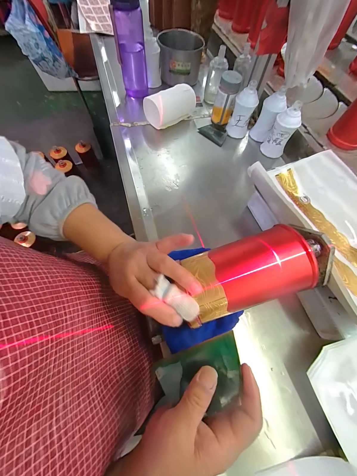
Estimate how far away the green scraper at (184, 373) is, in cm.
18.6
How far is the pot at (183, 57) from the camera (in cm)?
57.3
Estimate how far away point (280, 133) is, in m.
0.422
